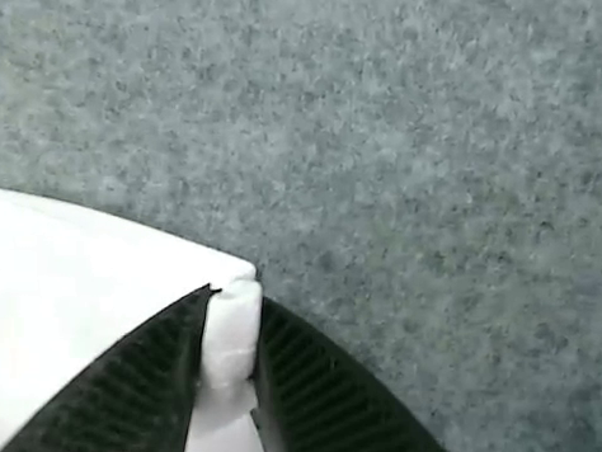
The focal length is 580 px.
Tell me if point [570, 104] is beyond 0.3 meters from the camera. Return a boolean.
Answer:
False
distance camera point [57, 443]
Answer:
0.081 meters
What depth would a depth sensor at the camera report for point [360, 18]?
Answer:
0.132 meters
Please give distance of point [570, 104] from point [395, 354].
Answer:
0.070 meters
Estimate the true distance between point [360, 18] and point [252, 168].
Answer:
0.042 meters
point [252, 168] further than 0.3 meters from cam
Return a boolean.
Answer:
False
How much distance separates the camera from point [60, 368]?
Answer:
0.122 meters
